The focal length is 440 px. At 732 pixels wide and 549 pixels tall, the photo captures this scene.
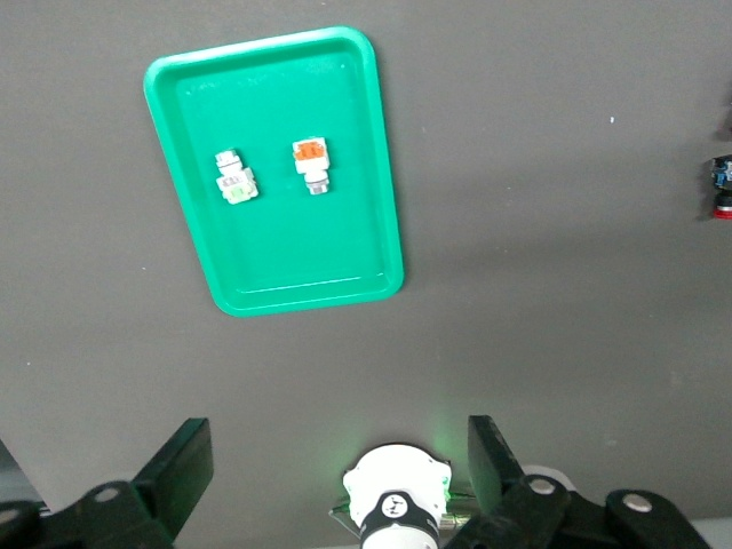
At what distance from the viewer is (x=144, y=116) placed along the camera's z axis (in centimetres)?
54.2

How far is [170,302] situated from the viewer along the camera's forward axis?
65.3cm

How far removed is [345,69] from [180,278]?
1.202 ft

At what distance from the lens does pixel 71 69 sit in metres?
0.522

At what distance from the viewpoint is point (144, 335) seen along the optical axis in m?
0.679

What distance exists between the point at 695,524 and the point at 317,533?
712mm

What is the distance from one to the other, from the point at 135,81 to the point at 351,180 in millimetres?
282

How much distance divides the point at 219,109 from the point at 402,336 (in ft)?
1.298

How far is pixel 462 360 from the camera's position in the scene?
2.236 ft

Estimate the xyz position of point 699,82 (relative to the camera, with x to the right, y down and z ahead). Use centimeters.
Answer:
(38.1, -22.7, 50.8)

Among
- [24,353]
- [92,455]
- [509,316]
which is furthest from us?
[92,455]

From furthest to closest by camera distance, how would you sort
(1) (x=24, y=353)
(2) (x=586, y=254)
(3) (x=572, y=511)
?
(1) (x=24, y=353), (2) (x=586, y=254), (3) (x=572, y=511)

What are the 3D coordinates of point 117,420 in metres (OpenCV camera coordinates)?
(-0.433, 0.242, 0.754)

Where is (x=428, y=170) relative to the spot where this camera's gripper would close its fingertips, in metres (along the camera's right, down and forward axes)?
(0.085, -0.199, 0.397)

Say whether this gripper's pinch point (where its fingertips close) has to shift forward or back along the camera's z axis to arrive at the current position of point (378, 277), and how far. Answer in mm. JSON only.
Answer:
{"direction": "forward", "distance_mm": 453}

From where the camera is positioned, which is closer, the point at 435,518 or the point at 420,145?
the point at 420,145

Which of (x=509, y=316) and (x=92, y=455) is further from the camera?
(x=92, y=455)

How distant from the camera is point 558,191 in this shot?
566 mm

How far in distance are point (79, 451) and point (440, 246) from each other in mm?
735

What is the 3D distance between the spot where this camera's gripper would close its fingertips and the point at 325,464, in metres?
0.679

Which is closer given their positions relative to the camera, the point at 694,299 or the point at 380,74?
the point at 380,74

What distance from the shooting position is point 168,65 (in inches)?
19.61

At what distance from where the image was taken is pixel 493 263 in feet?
2.008

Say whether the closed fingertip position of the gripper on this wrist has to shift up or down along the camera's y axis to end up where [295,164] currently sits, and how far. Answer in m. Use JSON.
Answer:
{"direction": "up", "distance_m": 0.208}

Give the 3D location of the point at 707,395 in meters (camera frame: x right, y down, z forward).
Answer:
(0.536, 0.184, 0.697)

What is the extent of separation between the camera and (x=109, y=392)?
0.730 metres

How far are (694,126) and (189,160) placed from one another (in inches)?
24.37
